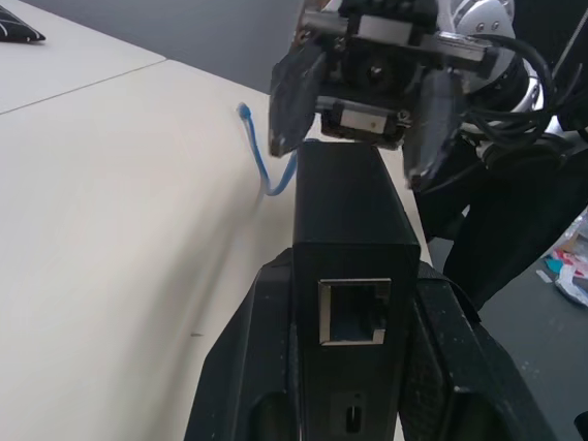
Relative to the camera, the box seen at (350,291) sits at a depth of 2.7 inches.
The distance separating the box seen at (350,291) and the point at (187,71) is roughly 24.6 inches.
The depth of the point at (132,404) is 7.2 inches.
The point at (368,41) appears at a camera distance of 5.9 inches.
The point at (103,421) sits 6.8 inches from the camera.
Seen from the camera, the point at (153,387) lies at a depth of 7.6 inches.
